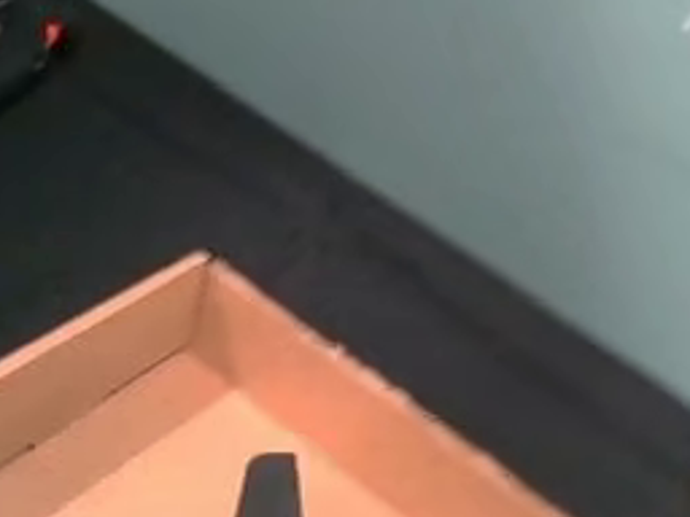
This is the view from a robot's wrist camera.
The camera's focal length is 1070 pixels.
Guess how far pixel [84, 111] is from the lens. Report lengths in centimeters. 46.1 cm.
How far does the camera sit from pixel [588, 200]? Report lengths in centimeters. Pixel [588, 200] sits about 72.5 cm away.
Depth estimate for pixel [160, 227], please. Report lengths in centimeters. I'd say 41.9 cm.
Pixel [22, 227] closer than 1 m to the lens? yes
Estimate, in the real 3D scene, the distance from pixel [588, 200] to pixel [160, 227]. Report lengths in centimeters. I get 38.9 cm.
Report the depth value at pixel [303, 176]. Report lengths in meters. Roughly 0.465 m from the viewpoint.
